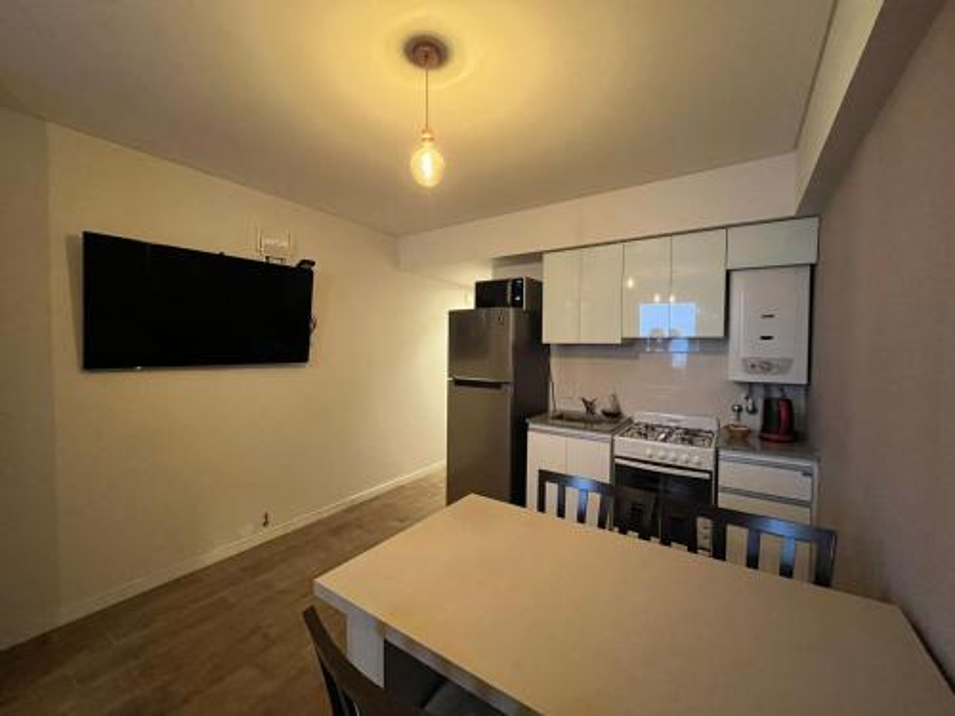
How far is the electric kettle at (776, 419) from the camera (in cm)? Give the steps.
Opposite edges: (780, 395), (780, 442)
Actual span ≈ 27.8 cm
Apparent span = 442 − 395 = 47 px
Focal length ≈ 370 px
Distance = focal length × actual span / apparent span = 370 × 27.8 / 47 = 218.9 cm
